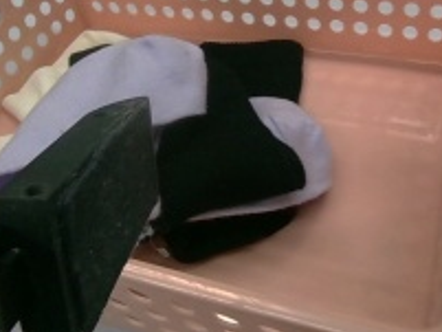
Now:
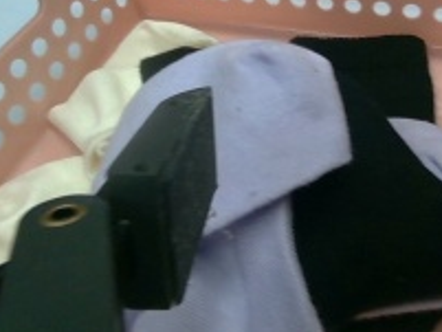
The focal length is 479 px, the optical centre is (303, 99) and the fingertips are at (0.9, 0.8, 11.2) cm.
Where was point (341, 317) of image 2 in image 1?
[181, 218]
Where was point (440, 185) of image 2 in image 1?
[263, 128]
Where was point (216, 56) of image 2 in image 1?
[121, 46]
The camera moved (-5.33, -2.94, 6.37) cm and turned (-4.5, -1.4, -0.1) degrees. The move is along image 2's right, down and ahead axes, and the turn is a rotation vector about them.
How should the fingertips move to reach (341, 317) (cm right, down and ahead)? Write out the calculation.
Same point in image 1: (181, 218)
Lens distortion: small
With the camera's turn undone = (181, 218) rotated by (4.5, 1.4, 0.1) degrees = (195, 178)
Disparity in x = 195 - 341 = -146 px
Pixels from centre = 195 - 303 = -108 px
Depth = (focal length * move right - pixels from centre * move ahead) / disparity = (479 * (-5.33) - (-108) * 6.37) / (-146) = (-2553.07 - (-687.96)) / (-146) = -1865.11 / (-146) = 12.8 cm
Right of the camera = (x - centre x) * depth / focal length = (341 - 303) * 12.8 / 479 = 1.0 cm
Down from the camera = (y - centre y) * depth / focal length = (317 - 99) * 12.8 / 479 = 5.8 cm
From the fingertips = (right, down, depth) - fingertips = (1.0, 5.8, 12.8) - (0.9, 0.8, 11.2) = (0.1, 5.0, 1.6) cm
Between the fingers? no
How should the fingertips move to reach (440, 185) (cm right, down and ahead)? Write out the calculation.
Same point in image 1: (263, 128)
Lens distortion: small
With the camera's turn undone = (263, 128) rotated by (4.5, 1.4, 0.1) degrees = (275, 90)
Disparity in x = 275 - 440 = -165 px
Pixels from centre = 275 - 303 = -28 px
Depth = (focal length * move right - pixels from centre * move ahead) / disparity = (479 * (-5.33) - (-28) * 6.37) / (-165) = (-2553.07 - (-178.36)) / (-165) = -2374.71 / (-165) = 14.4 cm
Right of the camera = (x - centre x) * depth / focal length = (440 - 303) * 14.4 / 479 = 4.1 cm
Down from the camera = (y - centre y) * depth / focal length = (185 - 99) * 14.4 / 479 = 2.6 cm
From the fingertips = (right, down, depth) - fingertips = (4.1, 2.6, 14.4) - (0.9, 0.8, 11.2) = (3.2, 1.8, 3.2) cm
Between the fingers? no
